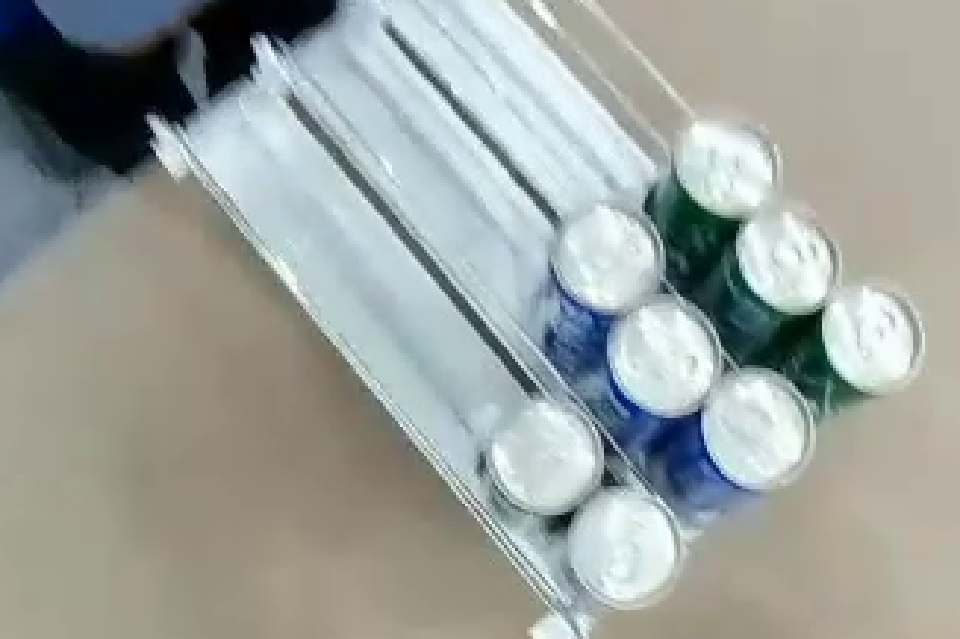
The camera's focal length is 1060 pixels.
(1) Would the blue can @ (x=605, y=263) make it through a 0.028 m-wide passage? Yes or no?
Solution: no
